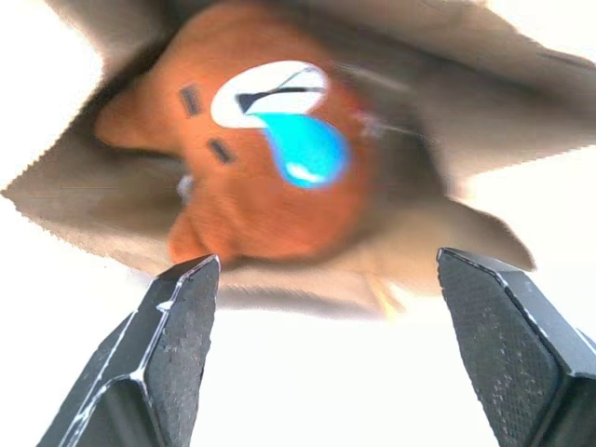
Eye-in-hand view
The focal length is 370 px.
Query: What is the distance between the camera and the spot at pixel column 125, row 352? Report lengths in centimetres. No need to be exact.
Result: roughly 6 cm
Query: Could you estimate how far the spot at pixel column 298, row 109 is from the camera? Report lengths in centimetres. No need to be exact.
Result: roughly 14 cm
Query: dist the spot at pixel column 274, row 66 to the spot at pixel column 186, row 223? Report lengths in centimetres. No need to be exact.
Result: roughly 7 cm
